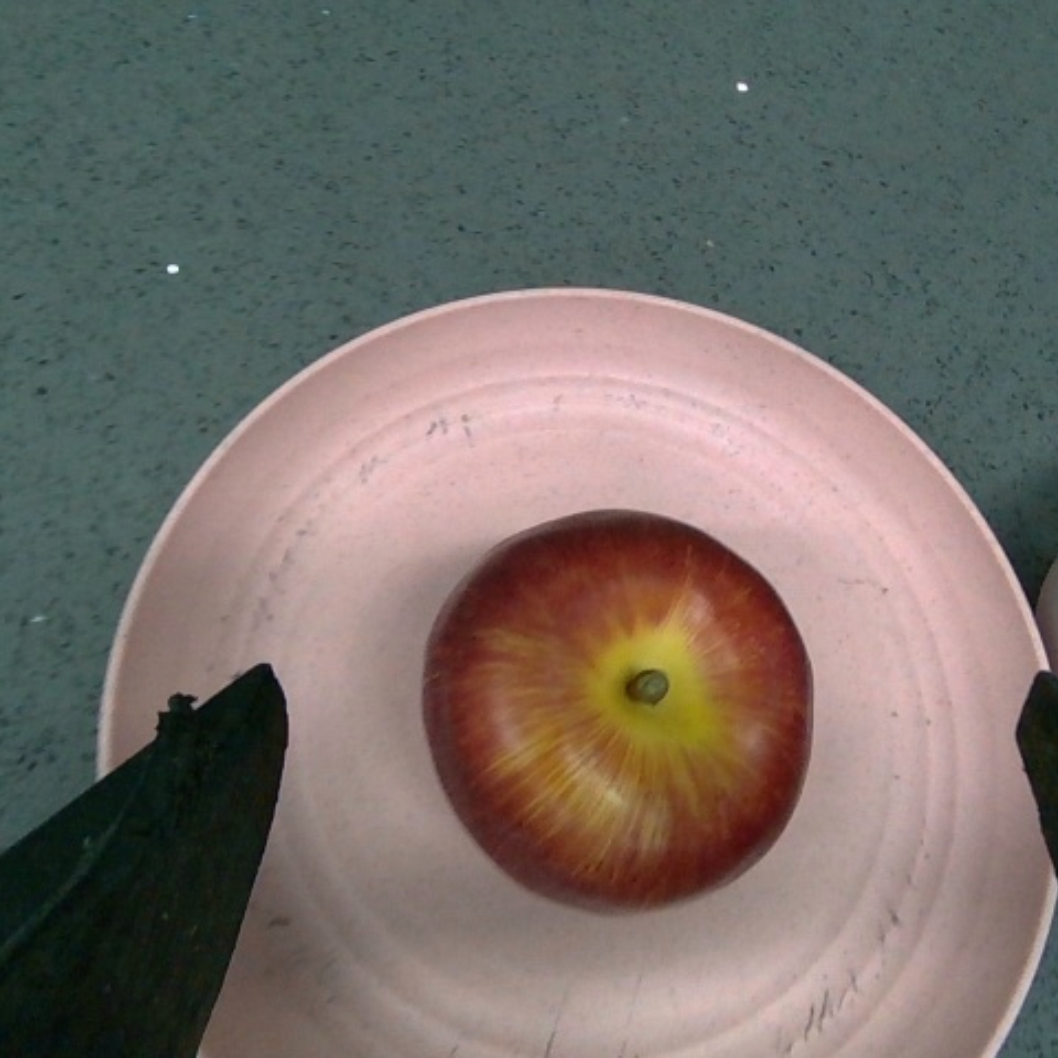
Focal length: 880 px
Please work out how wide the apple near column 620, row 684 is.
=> The apple near column 620, row 684: about 0.071 meters.
